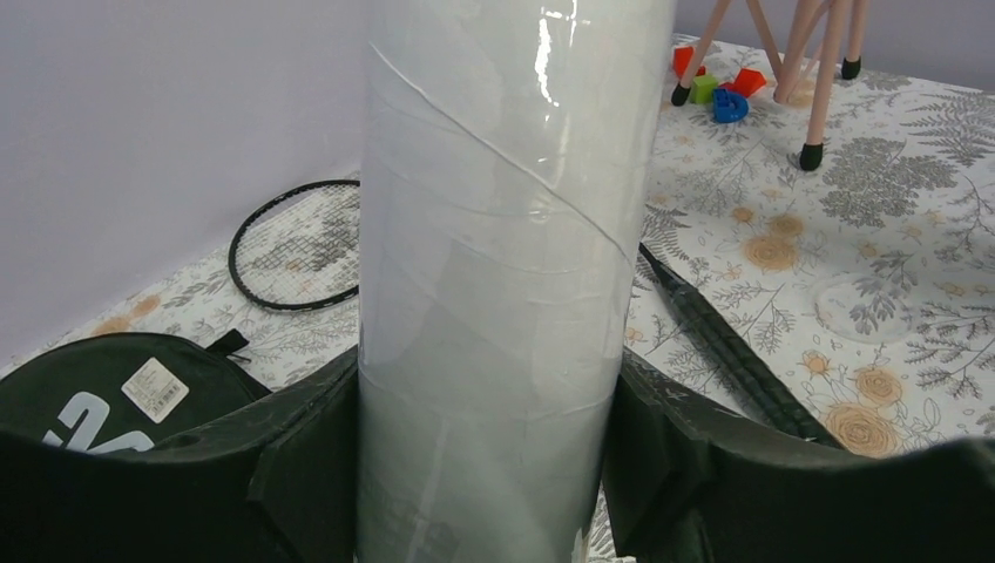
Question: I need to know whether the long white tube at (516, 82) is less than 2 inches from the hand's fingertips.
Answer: no

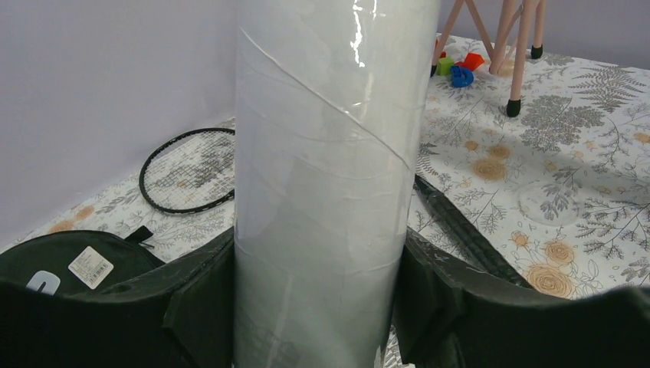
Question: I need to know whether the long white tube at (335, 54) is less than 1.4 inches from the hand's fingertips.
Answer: no

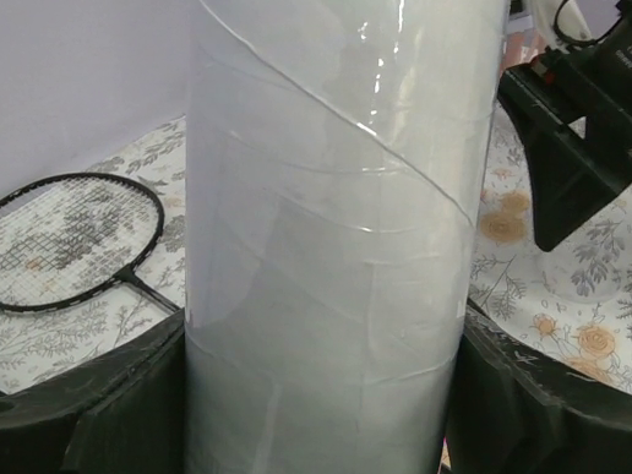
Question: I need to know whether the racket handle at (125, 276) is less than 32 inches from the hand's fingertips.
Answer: yes

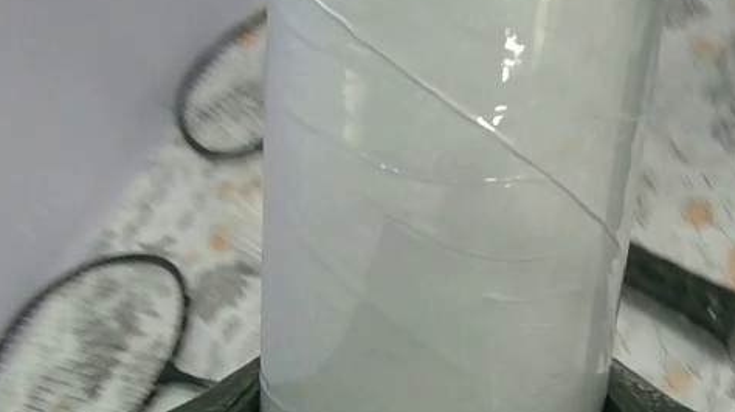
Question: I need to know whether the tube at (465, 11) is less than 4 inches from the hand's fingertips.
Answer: yes

